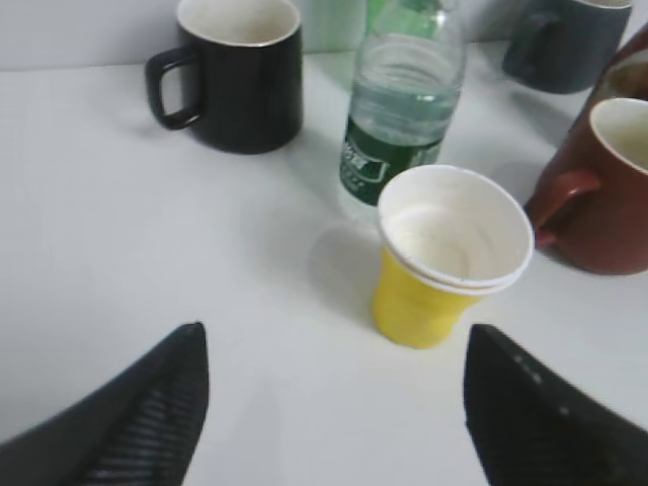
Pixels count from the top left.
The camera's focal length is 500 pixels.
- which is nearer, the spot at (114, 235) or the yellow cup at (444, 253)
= yellow cup at (444, 253)
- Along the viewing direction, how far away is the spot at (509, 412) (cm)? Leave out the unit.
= 9.3
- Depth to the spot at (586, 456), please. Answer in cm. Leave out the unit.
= 7.1
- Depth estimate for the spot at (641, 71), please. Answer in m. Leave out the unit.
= 0.346
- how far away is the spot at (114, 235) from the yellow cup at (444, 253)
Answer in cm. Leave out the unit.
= 19.5
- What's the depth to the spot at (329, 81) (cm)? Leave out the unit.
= 44.0
